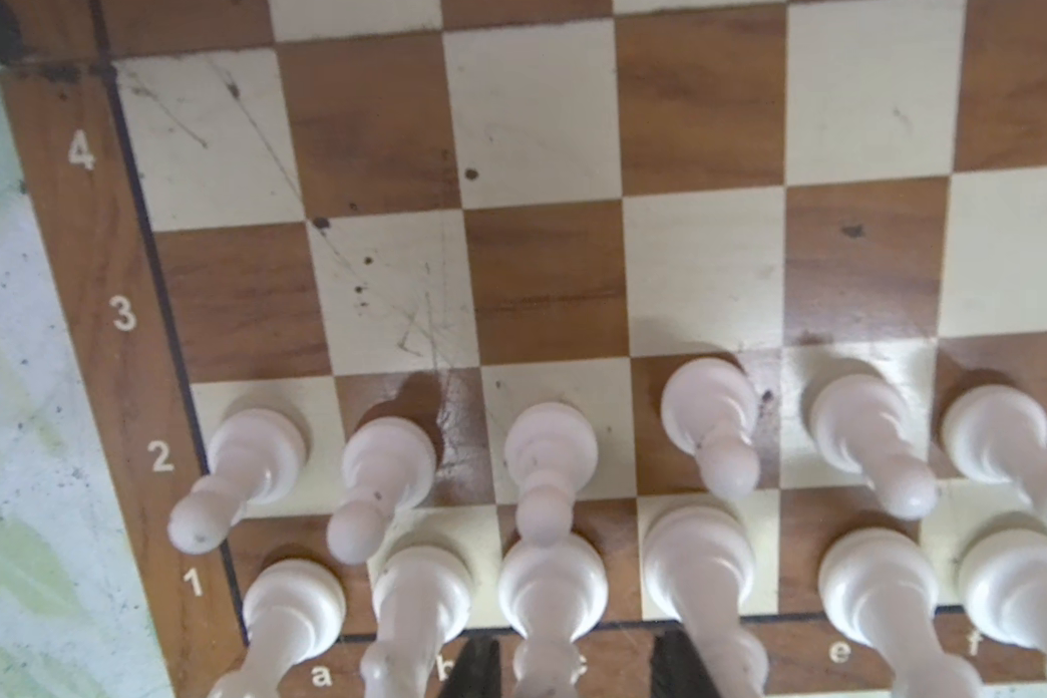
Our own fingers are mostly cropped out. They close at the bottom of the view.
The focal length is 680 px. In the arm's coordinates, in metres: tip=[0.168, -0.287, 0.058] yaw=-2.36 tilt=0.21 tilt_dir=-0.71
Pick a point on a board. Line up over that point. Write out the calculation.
Board: pixel (57, 202)
Going straight down, the gripper lands at: (573, 682)
Error right in the picture ≈ -0.084 m
Error up in the picture ≈ 0.058 m
Picture right, in the arm's axes = (cos(yaw), sin(yaw)) = (cos(-2.36), sin(-2.36)) = (-0.710, -0.704)
Picture up, in the arm's axes = (-sin(yaw), cos(yaw)) = (0.704, -0.710)
Move = error right · picture right + error up · picture up = -0.084 · (-0.710, -0.704) + 0.058 · (0.704, -0.710) = (0.100, 0.018) m
Target = tip + move = (0.168, -0.287) + (0.100, 0.018) = (0.268, -0.269) m
Distance to move = √(0.100² + 0.018²) = 0.102 m
Already lined up (within 0.02 m)? 0.102 ≥ 0.02, so no
